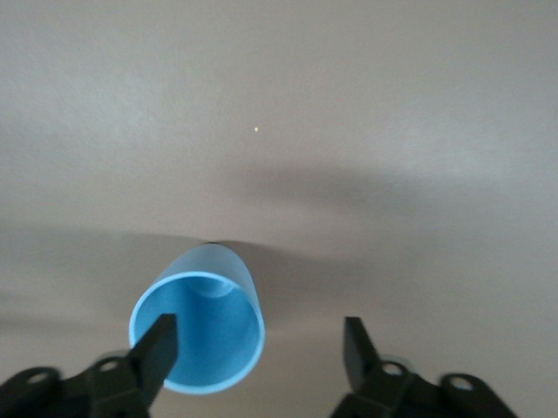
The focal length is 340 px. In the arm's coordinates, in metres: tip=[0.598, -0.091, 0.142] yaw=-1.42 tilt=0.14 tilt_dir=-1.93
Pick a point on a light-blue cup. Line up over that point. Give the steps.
Light-blue cup: pixel (206, 286)
Going straight down, the gripper lands at: (257, 312)
Error right in the picture ≈ -0.041 m
Error up in the picture ≈ -0.024 m, ignoring height (the point only appears above the landing spot because of the viewpoint)
Picture right, in the arm's axes = (cos(yaw), sin(yaw)) = (cos(-1.42), sin(-1.42)) = (0.150, -0.989)
Picture up, in the arm's axes = (-sin(yaw), cos(yaw)) = (0.989, 0.150)
Move = error right × picture right + error up × picture up = -0.041 × (0.150, -0.989) + (-0.024) × (0.989, 0.150) = (-0.030, 0.037) m
New position = tip + move = (0.598, -0.091) + (-0.030, 0.037) = (0.568, -0.054) m
Length of the move = √((-0.030)² + 0.037²) = 0.048 m
Lined up before moving (within 0.02 m)? 0.048 ≥ 0.02, so no
